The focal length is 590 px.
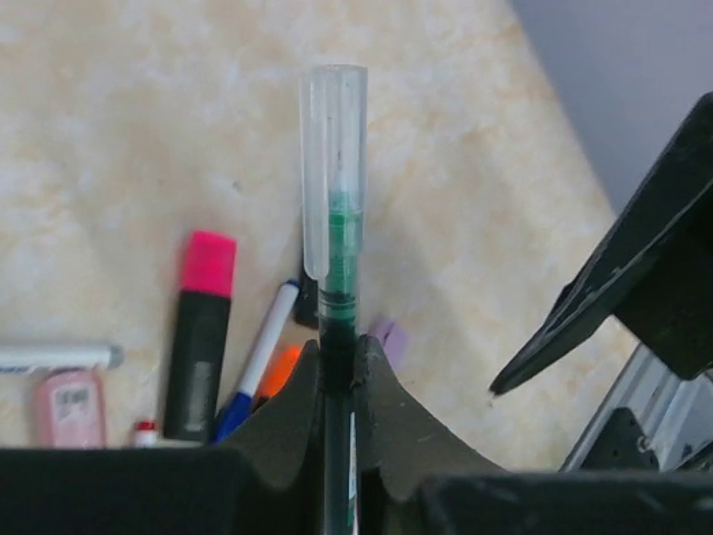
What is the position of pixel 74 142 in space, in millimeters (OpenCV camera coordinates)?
(-139, -61, 288)

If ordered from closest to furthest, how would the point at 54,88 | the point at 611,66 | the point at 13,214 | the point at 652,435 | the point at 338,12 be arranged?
the point at 13,214
the point at 54,88
the point at 338,12
the point at 652,435
the point at 611,66

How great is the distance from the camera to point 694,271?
0.710 feet

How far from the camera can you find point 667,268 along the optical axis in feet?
0.736

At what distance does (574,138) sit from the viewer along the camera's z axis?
0.587 meters

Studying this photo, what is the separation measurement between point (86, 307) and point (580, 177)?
47.1cm

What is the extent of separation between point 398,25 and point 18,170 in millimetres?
305

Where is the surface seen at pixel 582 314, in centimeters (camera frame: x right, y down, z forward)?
(7.8, 1.6, 20.6)

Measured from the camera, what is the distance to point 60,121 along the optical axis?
0.286 m

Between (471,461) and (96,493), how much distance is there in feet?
0.166

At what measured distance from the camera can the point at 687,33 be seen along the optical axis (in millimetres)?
550

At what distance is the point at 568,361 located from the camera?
0.498m

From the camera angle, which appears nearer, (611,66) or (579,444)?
(579,444)

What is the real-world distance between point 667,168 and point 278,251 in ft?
0.692

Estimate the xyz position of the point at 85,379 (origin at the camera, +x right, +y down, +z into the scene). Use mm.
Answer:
(-119, 49, 255)

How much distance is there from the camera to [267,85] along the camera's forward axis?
0.370 metres

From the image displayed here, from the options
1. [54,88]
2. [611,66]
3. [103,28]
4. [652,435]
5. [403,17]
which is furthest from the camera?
[611,66]

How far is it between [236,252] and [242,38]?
143 mm

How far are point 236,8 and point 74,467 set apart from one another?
0.380 m

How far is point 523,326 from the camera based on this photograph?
47.0cm

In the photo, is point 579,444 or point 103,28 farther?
point 579,444

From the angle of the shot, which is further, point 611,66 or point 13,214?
point 611,66

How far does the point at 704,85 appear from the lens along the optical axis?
56.1 centimetres
